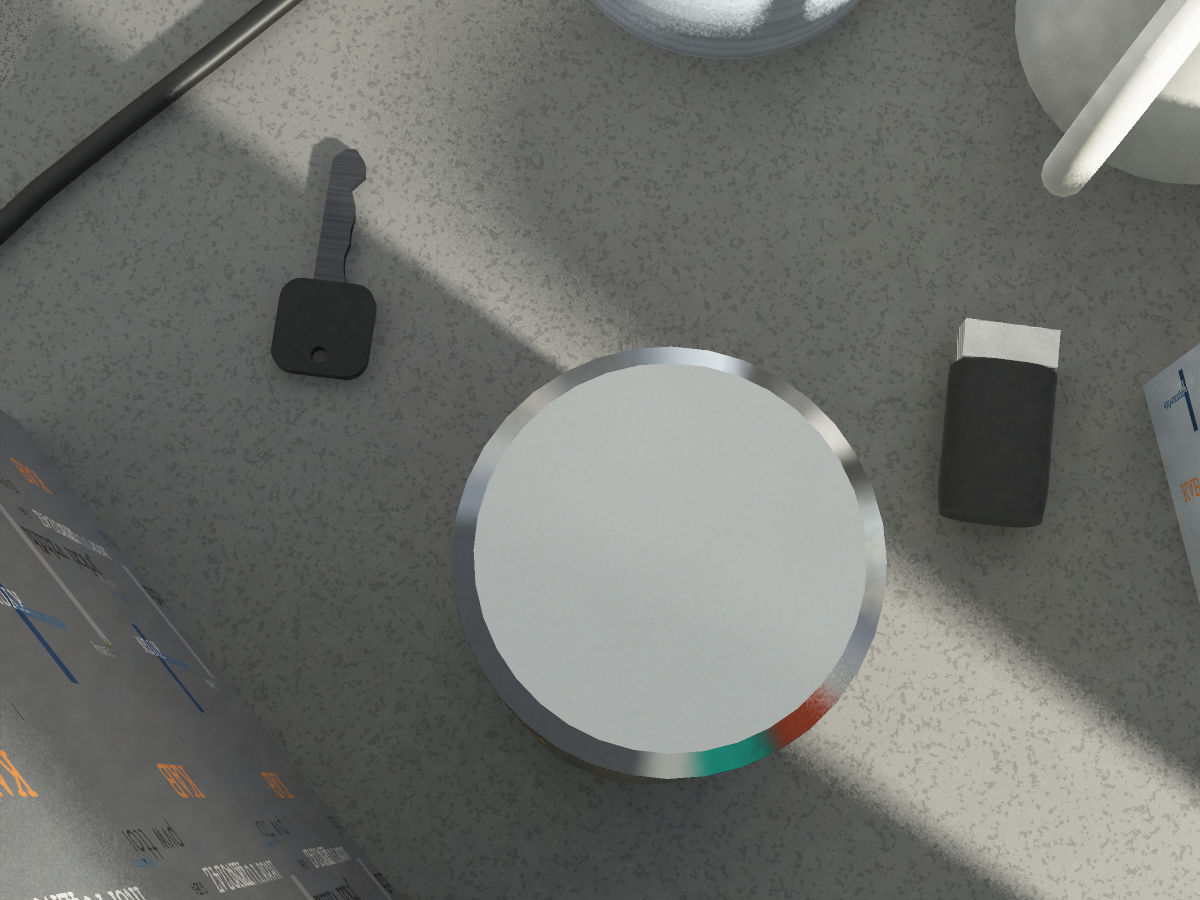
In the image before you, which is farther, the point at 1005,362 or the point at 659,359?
the point at 1005,362

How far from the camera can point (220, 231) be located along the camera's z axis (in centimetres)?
40.9

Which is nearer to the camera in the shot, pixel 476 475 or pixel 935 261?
pixel 476 475

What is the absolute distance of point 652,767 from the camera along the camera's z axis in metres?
0.28

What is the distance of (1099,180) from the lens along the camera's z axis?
1.357 ft

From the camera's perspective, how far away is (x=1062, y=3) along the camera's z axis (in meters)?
0.39

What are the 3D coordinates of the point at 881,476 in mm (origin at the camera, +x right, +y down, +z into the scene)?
(66, 6, 398)

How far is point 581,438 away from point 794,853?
0.14 meters

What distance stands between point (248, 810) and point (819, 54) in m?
0.24

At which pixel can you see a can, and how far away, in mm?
(668,564), 283 mm

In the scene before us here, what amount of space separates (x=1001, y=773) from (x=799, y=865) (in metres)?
0.05

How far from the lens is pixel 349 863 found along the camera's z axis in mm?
348

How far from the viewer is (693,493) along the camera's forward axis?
0.935 ft

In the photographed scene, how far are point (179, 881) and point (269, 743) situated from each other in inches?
6.41

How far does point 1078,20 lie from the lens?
0.38m

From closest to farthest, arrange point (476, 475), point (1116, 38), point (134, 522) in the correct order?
point (476, 475) < point (1116, 38) < point (134, 522)

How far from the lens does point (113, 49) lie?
0.42 metres

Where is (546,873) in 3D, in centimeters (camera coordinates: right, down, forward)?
(-1.2, 9.5, 37.9)
